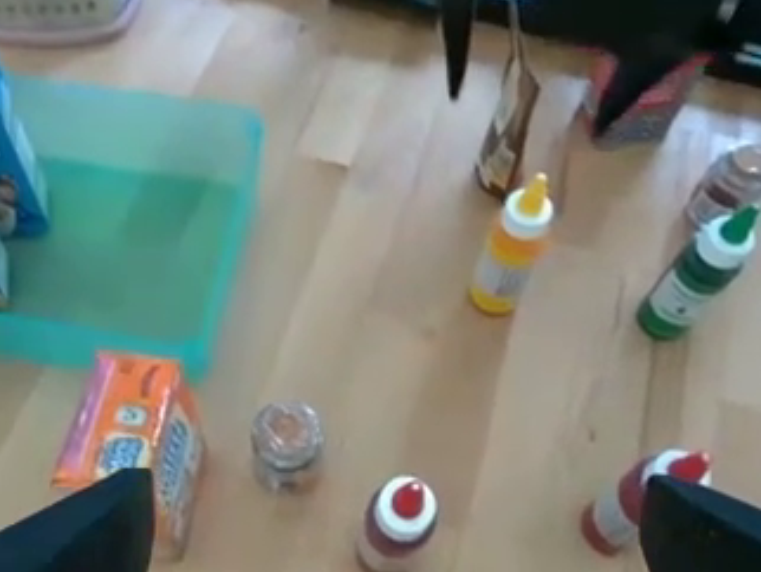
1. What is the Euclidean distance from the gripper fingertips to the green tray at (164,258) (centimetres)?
44.9
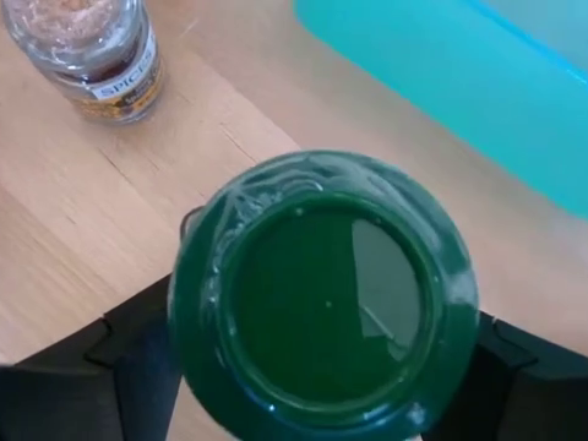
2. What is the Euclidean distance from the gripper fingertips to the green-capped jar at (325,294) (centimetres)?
4.7
